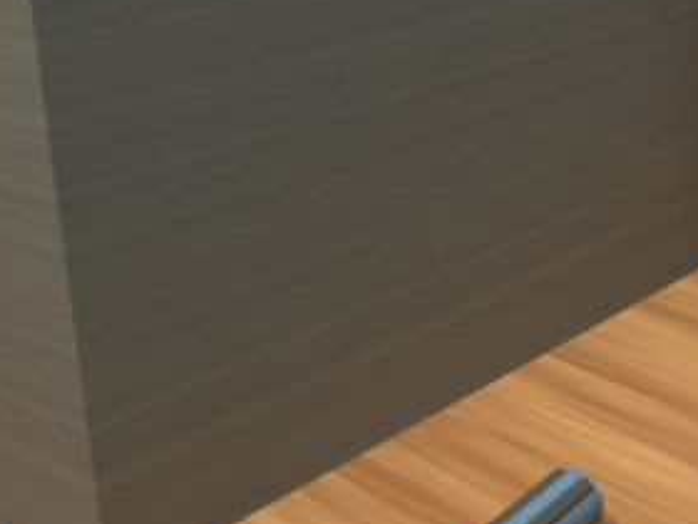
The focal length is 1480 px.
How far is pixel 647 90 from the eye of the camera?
477mm

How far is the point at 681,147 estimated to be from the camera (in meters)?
0.499

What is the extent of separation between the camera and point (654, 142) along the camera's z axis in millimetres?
486

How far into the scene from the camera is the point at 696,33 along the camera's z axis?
0.491 m

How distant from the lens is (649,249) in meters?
0.498

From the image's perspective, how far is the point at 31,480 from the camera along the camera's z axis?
37.3 centimetres
